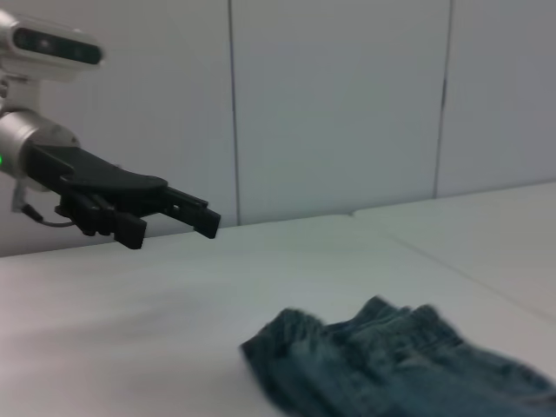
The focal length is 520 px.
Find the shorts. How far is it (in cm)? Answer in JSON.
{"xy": [400, 364], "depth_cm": 45.0}
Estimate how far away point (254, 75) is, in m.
0.783
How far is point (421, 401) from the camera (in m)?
0.404
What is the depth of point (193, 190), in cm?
80.2
